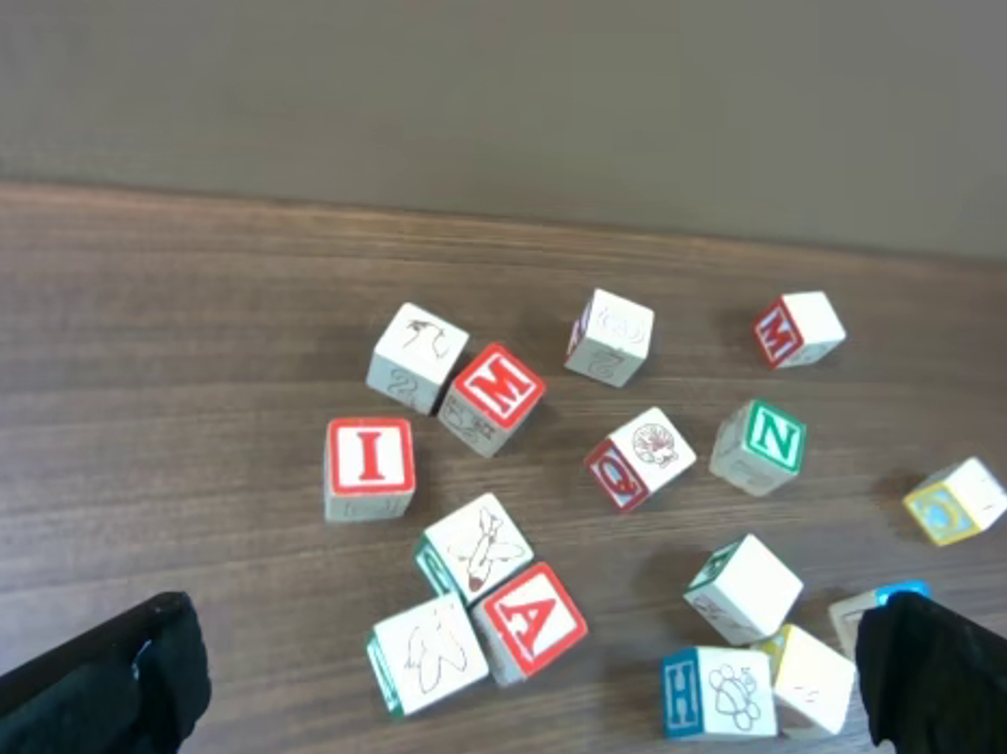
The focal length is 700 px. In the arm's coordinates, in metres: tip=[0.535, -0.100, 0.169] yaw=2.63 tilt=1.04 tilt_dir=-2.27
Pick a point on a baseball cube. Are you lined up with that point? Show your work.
Baseball cube: pixel (742, 595)
Spot straight below the gripper: (377, 740)
Error right in the image ≈ 0.134 m
Error up in the image ≈ 0.054 m
Image right, in the arm's axes = (cos(yaw), sin(yaw)) = (cos(2.63), sin(2.63)) = (-0.872, 0.490)
Image up, in the arm's axes = (-sin(yaw), cos(yaw)) = (-0.490, -0.872)
Move = error right × image right + error up × image up = 0.134 × (-0.872, 0.490) + 0.054 × (-0.490, -0.872) = (-0.143, 0.019) m
New position = tip + move = (0.535, -0.100) + (-0.143, 0.019) = (0.392, -0.081) m
Length of the move = √((-0.143)² + 0.019²) = 0.144 m
Lined up (within 0.02 m)? 0.144 ≥ 0.02, so no
